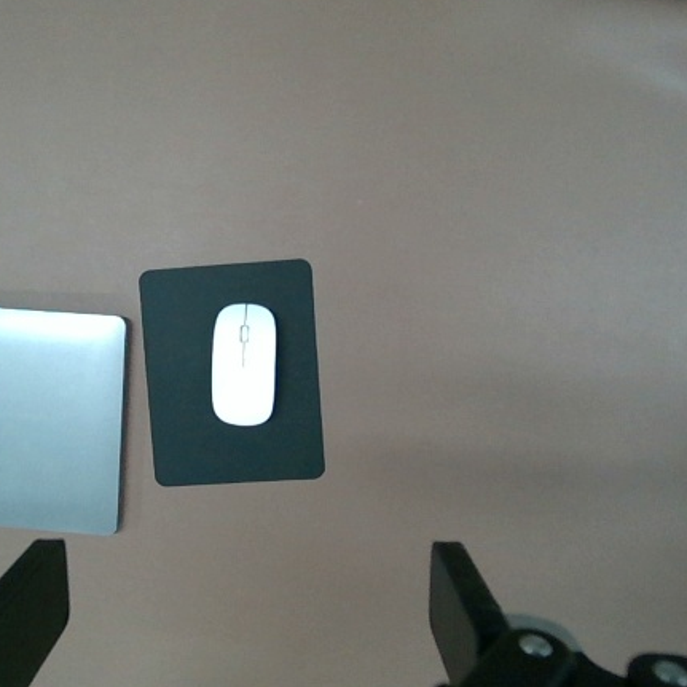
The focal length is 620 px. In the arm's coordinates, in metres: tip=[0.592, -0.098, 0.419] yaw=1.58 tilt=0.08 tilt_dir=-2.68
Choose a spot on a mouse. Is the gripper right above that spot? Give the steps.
Mouse: pixel (244, 325)
Spot straight below the gripper: (292, 396)
Offset right in the picture ≈ -0.041 m
Offset up in the picture ≈ 0.068 m
Picture right, in the arm's axes = (cos(yaw), sin(yaw)) = (cos(1.58), sin(1.58)) = (-0.009, 1.000)
Picture up, in the arm's axes = (-sin(yaw), cos(yaw)) = (-1.000, -0.009)
Move = offset right × picture right + offset up × picture up = -0.041 × (-0.009, 1.000) + 0.068 × (-1.000, -0.009) = (-0.068, -0.042) m
Goal = tip + move = (0.592, -0.098) + (-0.068, -0.042) = (0.524, -0.140) m
Length of the move = √((-0.068)² + (-0.042)²) = 0.080 m
Lined up (within 0.02 m)? 0.080 ≥ 0.02, so no
